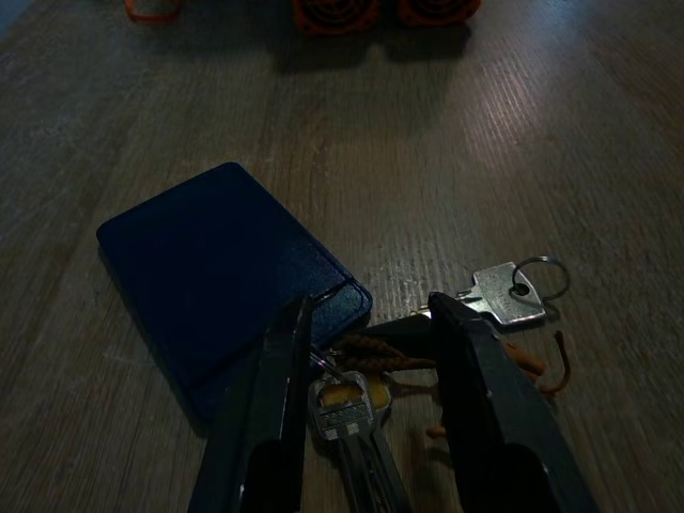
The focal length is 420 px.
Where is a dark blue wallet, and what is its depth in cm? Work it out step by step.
Position in the image: (210, 257)
Edges: (143, 330), (302, 226)
Size in the image = √((302 - 143)² + (330 - 226)²) = 190 px
True size ≈ 7.6 cm
Distance = focal length · true size / size in the image = 420 · 7.6 / 190 = 16.8 cm
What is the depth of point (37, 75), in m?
0.308
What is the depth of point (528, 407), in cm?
6.8
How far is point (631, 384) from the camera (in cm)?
13.7
